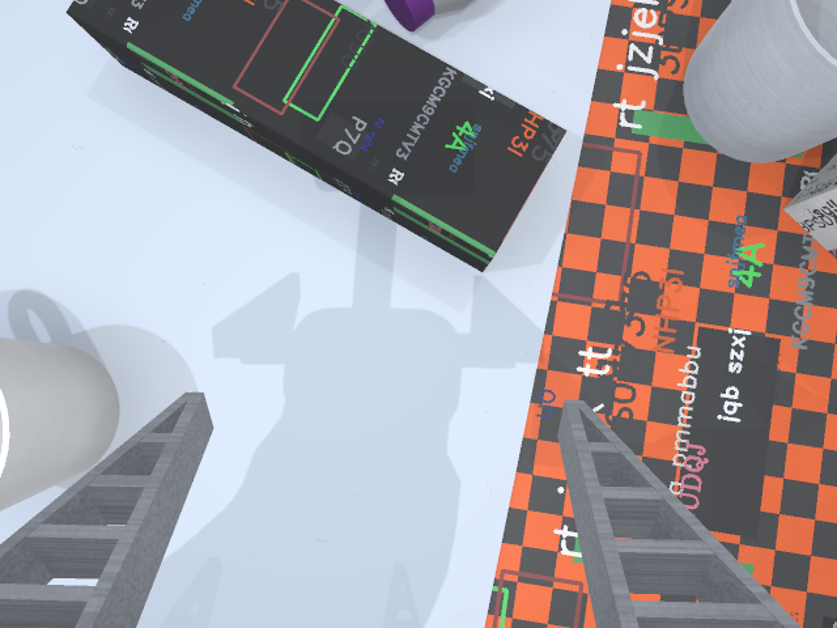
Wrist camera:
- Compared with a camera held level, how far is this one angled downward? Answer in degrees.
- About 86 degrees
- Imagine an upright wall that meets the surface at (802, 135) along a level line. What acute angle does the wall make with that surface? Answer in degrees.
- About 2 degrees
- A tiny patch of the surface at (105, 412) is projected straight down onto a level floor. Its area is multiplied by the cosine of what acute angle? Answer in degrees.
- About 86 degrees
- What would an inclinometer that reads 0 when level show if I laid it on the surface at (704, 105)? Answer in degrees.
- About 86 degrees
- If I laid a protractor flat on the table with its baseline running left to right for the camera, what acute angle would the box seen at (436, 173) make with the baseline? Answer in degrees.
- About 30 degrees
